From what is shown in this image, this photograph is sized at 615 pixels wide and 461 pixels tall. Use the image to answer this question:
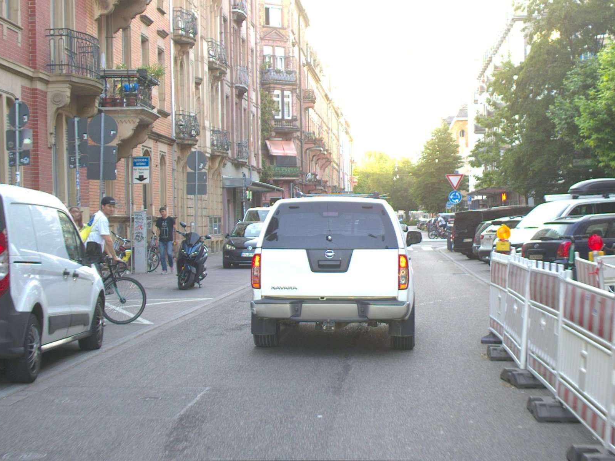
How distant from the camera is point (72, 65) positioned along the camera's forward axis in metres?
29.4

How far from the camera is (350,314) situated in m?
14.0

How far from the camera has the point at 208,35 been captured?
51390 millimetres

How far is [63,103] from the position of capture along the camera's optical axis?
92.3 ft

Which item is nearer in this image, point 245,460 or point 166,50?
point 245,460

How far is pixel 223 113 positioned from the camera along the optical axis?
5581 cm

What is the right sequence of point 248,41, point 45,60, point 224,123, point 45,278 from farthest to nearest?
point 248,41, point 224,123, point 45,60, point 45,278

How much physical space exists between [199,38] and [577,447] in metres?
38.2

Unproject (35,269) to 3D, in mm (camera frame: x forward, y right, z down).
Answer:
(11704, -2422, 342)

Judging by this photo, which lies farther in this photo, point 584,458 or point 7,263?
point 7,263

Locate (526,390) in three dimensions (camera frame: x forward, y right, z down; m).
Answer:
(11.81, 1.96, 1.43)

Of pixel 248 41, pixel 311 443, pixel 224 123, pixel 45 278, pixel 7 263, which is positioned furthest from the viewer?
pixel 248 41

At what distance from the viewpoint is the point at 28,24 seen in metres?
26.4

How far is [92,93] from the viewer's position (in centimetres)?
3022

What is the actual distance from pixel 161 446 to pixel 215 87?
43.8 meters

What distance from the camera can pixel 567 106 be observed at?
58.9m

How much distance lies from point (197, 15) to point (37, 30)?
840 inches

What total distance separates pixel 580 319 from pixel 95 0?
24.2 meters

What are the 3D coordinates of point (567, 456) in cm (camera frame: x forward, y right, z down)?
(850, 167, 145)

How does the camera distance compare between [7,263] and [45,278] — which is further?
[45,278]

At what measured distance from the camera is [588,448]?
8922mm

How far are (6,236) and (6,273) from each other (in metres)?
0.31

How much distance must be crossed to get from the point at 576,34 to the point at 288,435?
54336 mm
